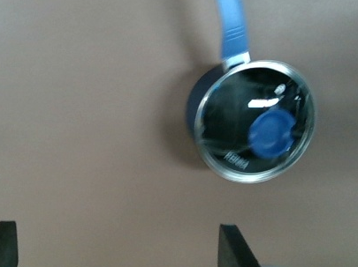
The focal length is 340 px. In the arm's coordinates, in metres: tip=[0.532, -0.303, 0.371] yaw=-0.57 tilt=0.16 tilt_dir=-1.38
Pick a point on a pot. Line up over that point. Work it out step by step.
Pot: pixel (254, 121)
Spot straight below the gripper: (106, 106)
Offset right in the picture: about 0.181 m
Offset up in the picture: about -0.005 m
Picture right, in the arm's axes = (cos(yaw), sin(yaw)) = (cos(-0.57), sin(-0.57)) = (0.842, -0.540)
Picture up, in the arm's axes = (-sin(yaw), cos(yaw)) = (0.540, 0.842)
Move = offset right * picture right + offset up * picture up = 0.181 * (0.842, -0.540) + (-0.005) * (0.540, 0.842) = (0.150, -0.102) m
Target = tip + move = (0.532, -0.303) + (0.150, -0.102) = (0.682, -0.405) m
Length of the move = sqrt(0.150^2 + (-0.102)^2) = 0.181 m
Lined up before moving (within 0.02 m)? 0.181 >= 0.02, so no
